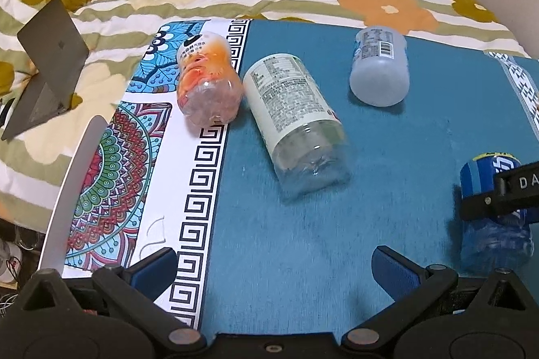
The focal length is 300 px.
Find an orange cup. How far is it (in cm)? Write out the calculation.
Position in the image: (207, 82)
Opposite edges: (176, 88), (237, 73)
Apparent span = √((237 − 176)² + (88 − 73)²) = 63 px
Real span ≈ 5.5 cm
Depth = focal length × real span ÷ apparent span = 300 × 5.5 ÷ 63 = 26.2 cm
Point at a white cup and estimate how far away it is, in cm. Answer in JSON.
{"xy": [380, 68], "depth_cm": 25.0}
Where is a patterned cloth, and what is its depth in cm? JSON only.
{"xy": [118, 183], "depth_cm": 25.2}
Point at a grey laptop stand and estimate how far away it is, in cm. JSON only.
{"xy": [49, 74], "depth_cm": 50.4}
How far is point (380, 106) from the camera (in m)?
0.287
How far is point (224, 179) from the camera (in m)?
0.267
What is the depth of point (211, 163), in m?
0.273
